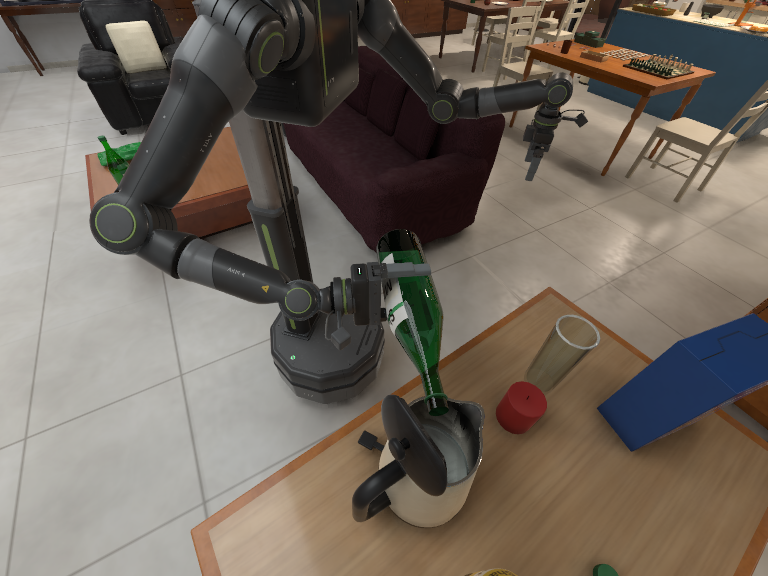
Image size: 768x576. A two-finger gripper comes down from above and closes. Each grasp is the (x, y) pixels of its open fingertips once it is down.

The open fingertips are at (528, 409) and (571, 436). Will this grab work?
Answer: No

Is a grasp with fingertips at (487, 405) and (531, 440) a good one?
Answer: No

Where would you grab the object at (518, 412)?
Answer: [[501, 388], [544, 422]]

